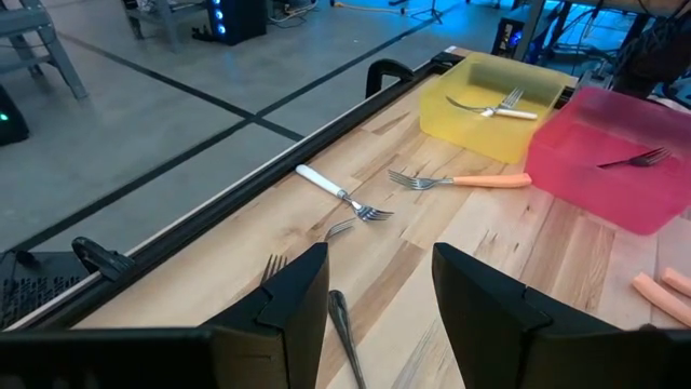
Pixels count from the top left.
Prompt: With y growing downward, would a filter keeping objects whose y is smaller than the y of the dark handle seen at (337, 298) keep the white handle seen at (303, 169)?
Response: yes

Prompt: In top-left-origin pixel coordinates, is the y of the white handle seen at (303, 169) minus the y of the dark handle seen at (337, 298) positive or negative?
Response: negative

